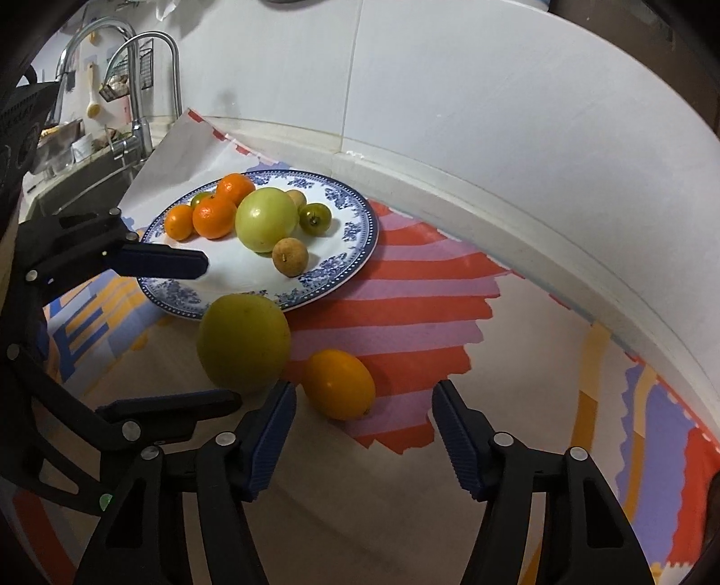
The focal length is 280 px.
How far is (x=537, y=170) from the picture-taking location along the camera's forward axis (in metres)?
0.171

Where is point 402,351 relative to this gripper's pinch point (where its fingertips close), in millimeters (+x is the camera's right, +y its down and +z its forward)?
(23, -11, 39)

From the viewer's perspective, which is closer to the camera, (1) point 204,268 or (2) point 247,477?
(2) point 247,477

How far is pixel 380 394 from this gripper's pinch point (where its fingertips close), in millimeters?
23

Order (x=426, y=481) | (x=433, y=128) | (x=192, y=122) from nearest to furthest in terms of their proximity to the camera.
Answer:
(x=426, y=481) < (x=433, y=128) < (x=192, y=122)

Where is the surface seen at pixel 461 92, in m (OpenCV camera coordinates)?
(0.079, -0.177, 0.164)

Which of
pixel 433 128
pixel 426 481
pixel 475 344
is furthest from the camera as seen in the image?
pixel 433 128

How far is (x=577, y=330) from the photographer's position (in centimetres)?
19.0

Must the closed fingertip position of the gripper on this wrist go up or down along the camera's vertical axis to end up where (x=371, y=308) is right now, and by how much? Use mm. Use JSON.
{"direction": "up", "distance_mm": 37}

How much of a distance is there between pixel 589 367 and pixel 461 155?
213 millimetres

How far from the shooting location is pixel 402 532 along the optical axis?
3.95 inches

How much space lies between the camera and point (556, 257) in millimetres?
194

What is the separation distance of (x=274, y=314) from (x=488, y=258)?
18.8 cm

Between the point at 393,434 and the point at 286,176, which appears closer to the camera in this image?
the point at 393,434

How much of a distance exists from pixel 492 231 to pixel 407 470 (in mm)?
197

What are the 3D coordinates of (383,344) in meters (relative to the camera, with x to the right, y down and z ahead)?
(0.012, 0.022, 0.170)

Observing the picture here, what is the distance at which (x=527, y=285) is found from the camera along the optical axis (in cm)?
21.2

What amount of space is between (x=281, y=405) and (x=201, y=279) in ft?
0.441

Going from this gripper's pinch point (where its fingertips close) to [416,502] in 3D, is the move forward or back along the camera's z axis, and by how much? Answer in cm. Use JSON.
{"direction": "back", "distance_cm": 1.8}

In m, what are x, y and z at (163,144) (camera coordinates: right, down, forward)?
(-0.264, -0.217, 0.243)

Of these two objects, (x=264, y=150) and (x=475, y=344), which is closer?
(x=475, y=344)

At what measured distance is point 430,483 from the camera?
11.8cm

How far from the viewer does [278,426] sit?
90mm

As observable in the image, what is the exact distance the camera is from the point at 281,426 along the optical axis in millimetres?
93

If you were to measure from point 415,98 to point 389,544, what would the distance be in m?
0.313

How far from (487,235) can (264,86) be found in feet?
1.074

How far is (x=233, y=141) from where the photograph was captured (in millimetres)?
309
